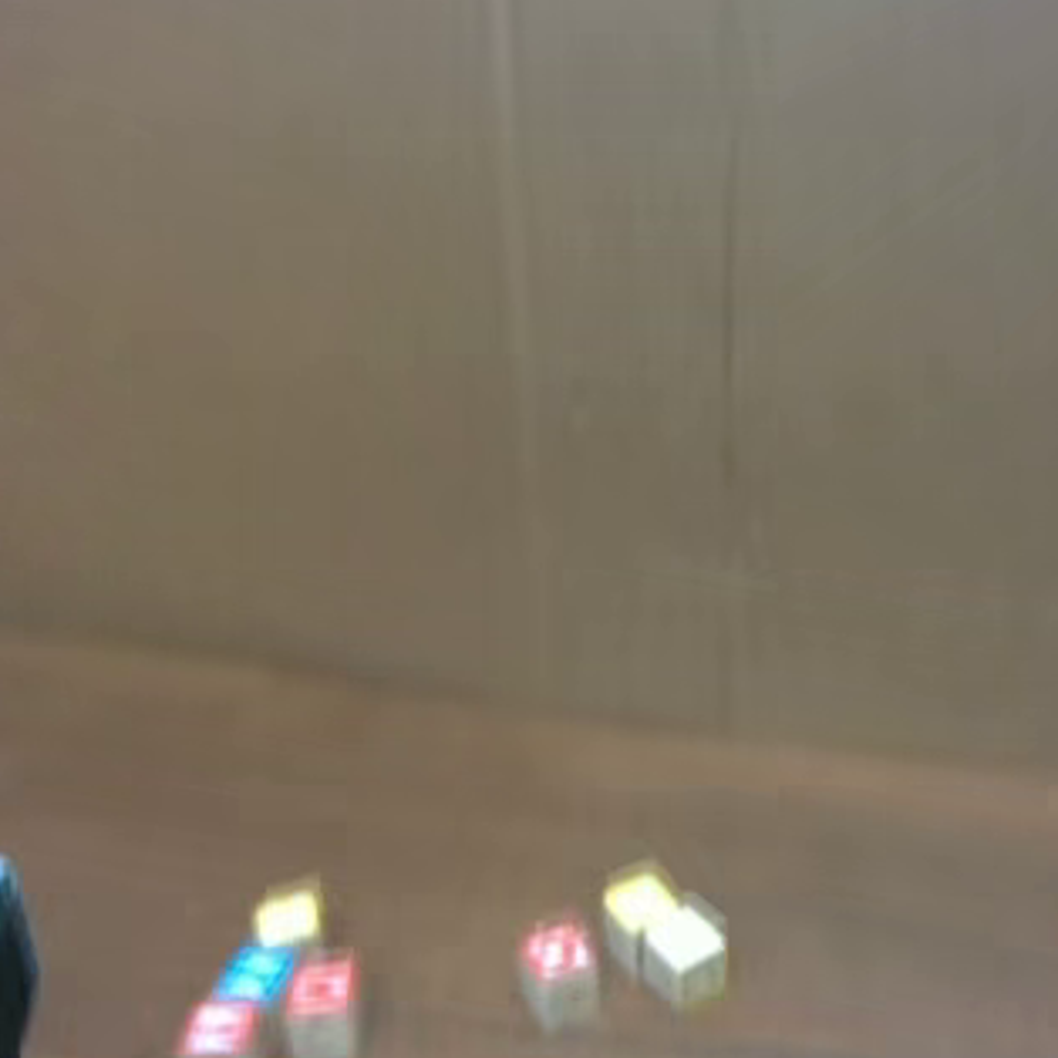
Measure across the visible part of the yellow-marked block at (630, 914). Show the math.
True size ≈ 5.0 cm
Opposite edges: (610, 951), (659, 866)
Apparent size = sqrt((659 - 610)^2 + (951 - 866)^2) = 98 px
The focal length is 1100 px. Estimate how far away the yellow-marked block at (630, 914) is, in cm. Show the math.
Depth = focal length * true size / apparent size = 1100 * 5.0 / 98 = 56.1 cm
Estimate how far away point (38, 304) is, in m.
0.883
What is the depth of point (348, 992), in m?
0.517
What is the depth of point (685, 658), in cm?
76.0
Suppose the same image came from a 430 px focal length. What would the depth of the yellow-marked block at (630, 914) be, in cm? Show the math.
Depth = focal length * true size / apparent size = 430 * 5.0 / 98 = 21.9 cm
